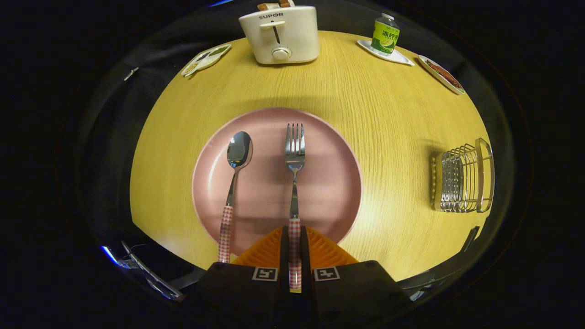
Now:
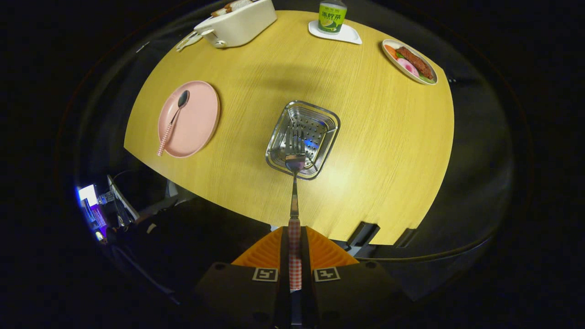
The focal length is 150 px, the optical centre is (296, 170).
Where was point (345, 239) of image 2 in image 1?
[461, 250]
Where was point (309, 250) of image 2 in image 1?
on the gripper
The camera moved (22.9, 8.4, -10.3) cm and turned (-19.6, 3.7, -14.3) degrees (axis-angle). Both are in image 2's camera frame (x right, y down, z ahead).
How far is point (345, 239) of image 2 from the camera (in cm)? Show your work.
Same point in image 1: (461, 250)
Lens distortion: too large to triangulate
Depth by eye ≈ 32.1 cm
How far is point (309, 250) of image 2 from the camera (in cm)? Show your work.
Same point in image 1: it moves with the camera, so can't triangulate
Depth by eye ≈ 9.6 cm
